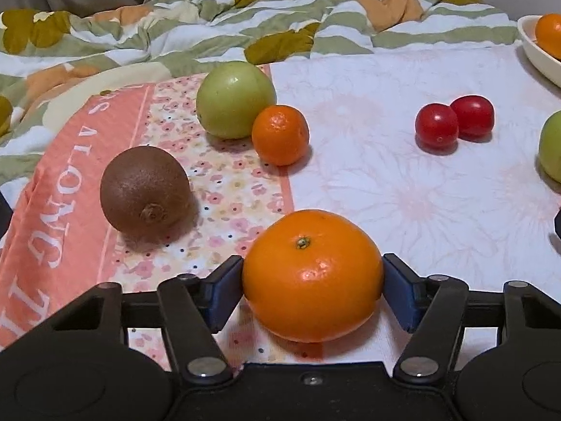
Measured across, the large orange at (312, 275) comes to 54 mm.
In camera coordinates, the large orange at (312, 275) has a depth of 122 mm.
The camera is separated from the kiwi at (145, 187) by 171 mm.
